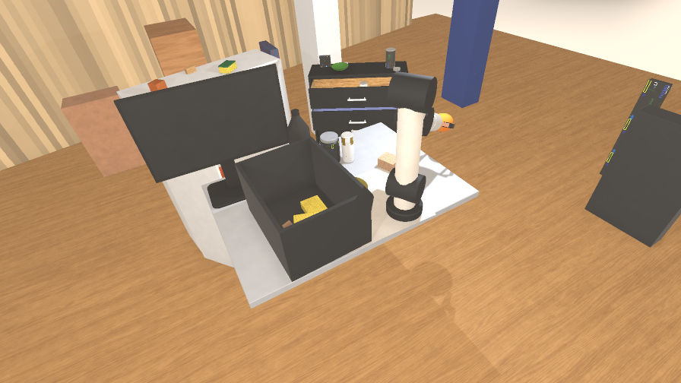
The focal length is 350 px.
Along the viewing direction, how far away is the jar near (330, 144)?
Answer:
1.46 metres.
Distance to the spot at pixel (383, 350) exceeds distance to the spot at pixel (421, 182) by how much?
Answer:
0.59 metres.
Tell me how far it is between the jar near (330, 144) and the monitor near (208, 126).
Answer:
0.49 metres.
Length of the straight line joining the box near (387, 161) and the spot at pixel (432, 94)?
Answer:
0.50 metres.
Find the depth of the spot at pixel (369, 140).
Answer:
1.67 metres.
Taking the spot at pixel (239, 110) as the reference, how far behind it is the box near (387, 161) in depth?
Answer:
0.20 metres.
